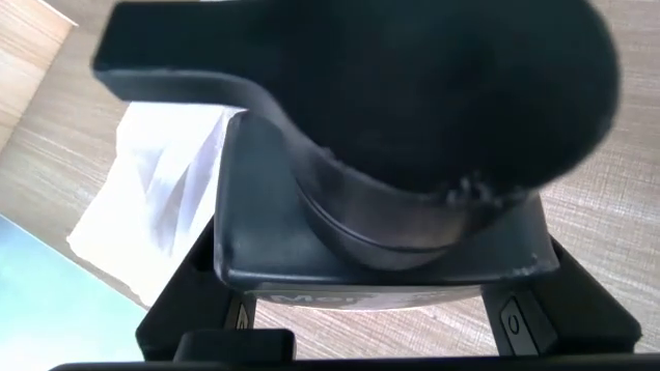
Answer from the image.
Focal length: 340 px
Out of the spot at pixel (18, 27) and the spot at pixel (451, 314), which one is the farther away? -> The spot at pixel (18, 27)
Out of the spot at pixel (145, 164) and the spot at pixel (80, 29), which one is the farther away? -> The spot at pixel (80, 29)
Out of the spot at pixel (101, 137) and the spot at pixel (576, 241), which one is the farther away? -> The spot at pixel (101, 137)
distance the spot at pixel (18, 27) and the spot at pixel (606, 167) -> 0.761 m
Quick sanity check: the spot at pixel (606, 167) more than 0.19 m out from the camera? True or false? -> True
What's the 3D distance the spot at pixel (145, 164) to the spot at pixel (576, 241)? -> 0.409 m
